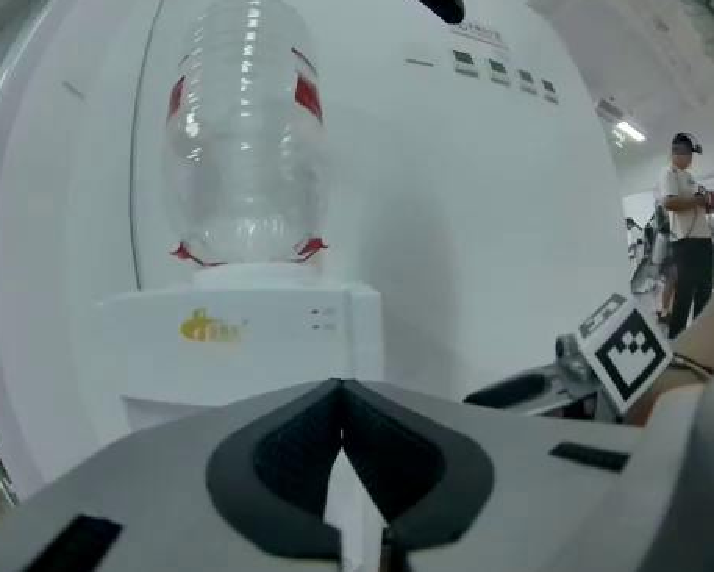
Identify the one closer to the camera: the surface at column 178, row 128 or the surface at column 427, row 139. The surface at column 178, row 128
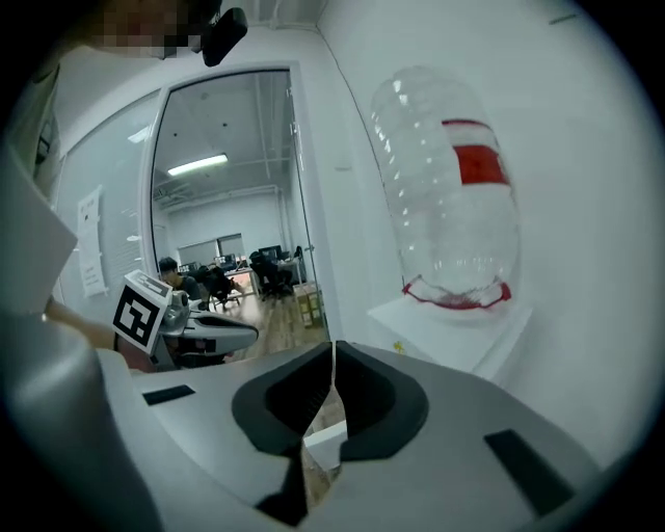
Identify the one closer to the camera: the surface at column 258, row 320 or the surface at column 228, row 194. The surface at column 258, row 320
